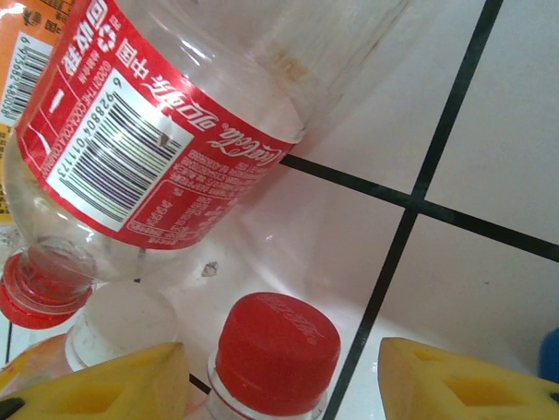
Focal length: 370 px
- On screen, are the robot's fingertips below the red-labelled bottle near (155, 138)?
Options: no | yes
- yes
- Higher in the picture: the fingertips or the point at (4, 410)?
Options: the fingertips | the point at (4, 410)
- the fingertips
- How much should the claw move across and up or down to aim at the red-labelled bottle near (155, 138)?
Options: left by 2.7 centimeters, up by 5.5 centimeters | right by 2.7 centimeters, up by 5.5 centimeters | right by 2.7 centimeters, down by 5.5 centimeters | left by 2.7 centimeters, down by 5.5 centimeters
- left by 2.7 centimeters, up by 5.5 centimeters
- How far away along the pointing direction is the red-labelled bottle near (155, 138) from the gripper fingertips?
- 0.7 centimeters
